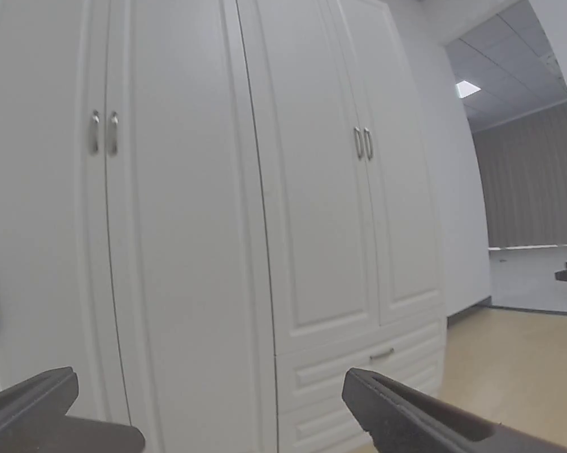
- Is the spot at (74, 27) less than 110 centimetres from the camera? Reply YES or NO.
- YES
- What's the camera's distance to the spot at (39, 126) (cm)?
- 51.5 centimetres
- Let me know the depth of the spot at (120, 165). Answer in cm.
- 61.0 centimetres
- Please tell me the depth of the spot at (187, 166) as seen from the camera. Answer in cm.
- 69.3 centimetres
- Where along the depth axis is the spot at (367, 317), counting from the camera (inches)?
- 37.0 inches
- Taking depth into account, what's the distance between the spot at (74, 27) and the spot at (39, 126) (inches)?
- 12.2 inches
